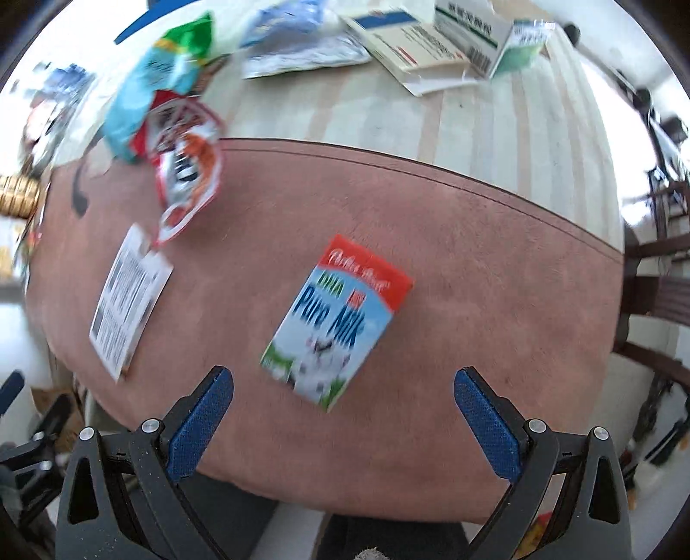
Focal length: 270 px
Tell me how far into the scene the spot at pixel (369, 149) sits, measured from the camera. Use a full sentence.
From the lens, the spot at pixel (369, 149) is about 167 millimeters away.
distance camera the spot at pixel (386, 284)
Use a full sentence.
The photo places the spot at pixel (386, 284) at a depth of 138 millimeters.
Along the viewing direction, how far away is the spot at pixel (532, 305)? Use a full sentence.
The distance from the camera to the spot at pixel (532, 305) is 153 millimeters.
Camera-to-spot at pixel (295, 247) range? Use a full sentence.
Looking through the camera, the spot at pixel (295, 247) is about 173 millimeters away.
